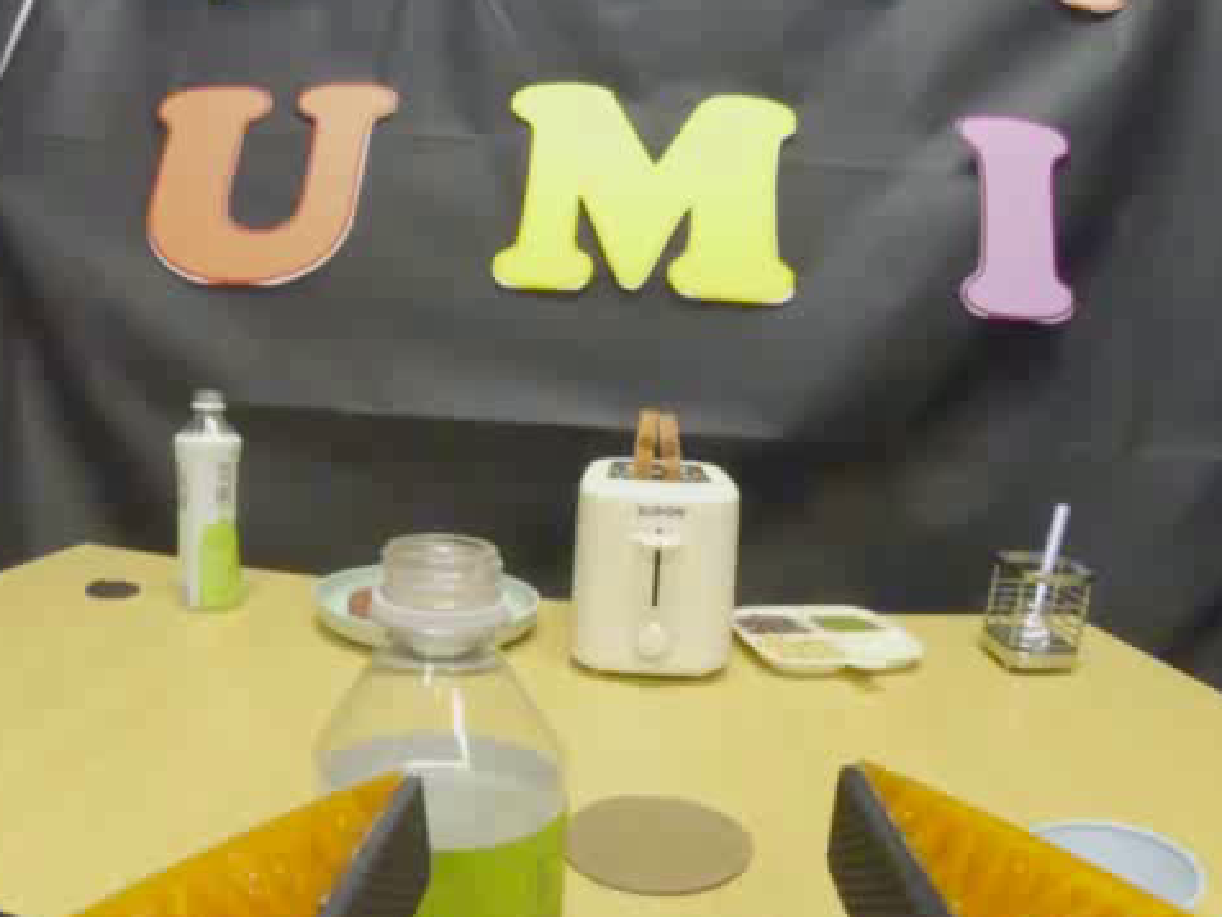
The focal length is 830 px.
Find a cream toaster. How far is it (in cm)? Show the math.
Pixel: (658, 563)
Endpoints: (572, 541), (739, 549)
Size in pixels = √((739 - 572)² + (549 - 541)²) = 167 px
Real size ≈ 12.5 cm
Distance from the camera = focal length · real size / size in pixels = 830 · 12.5 / 167 = 62.1 cm
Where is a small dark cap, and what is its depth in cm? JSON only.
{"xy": [109, 586], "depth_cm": 66.9}
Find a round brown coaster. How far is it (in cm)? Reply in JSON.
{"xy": [658, 848], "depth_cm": 35.8}
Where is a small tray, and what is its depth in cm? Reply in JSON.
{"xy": [825, 638], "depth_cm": 68.7}
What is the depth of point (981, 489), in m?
0.923
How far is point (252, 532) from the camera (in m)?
0.863
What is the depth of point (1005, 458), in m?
0.923
